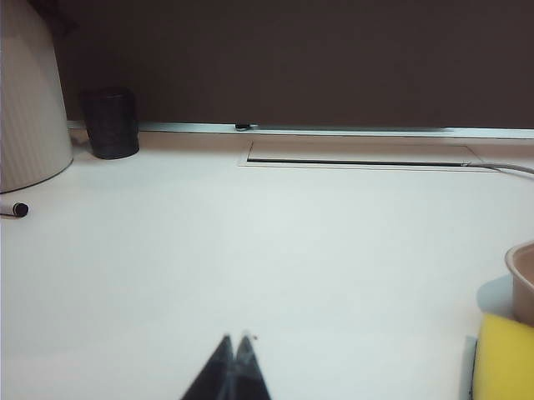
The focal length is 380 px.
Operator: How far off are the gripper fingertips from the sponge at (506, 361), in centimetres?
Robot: 21.4
